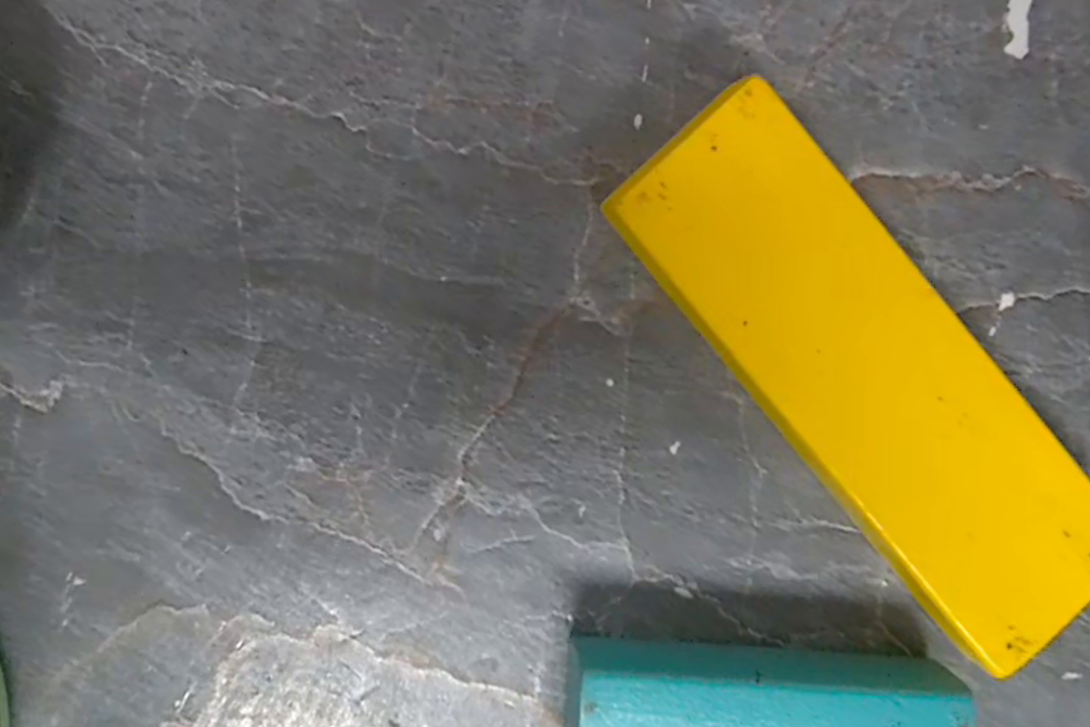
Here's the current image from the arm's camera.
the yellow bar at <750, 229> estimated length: 9 centimetres
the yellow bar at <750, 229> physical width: 3 centimetres
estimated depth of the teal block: 15 centimetres
